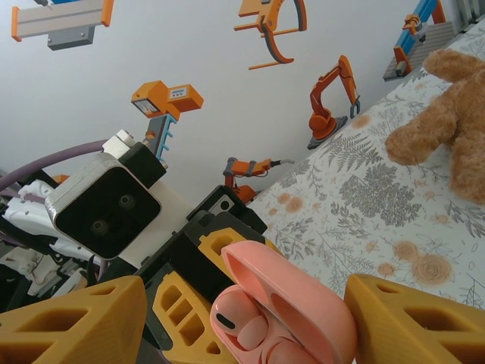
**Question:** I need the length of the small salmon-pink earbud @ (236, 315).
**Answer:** approx. 2.2 cm

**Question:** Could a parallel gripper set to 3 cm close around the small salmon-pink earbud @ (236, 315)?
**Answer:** yes

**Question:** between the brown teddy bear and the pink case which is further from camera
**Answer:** the brown teddy bear

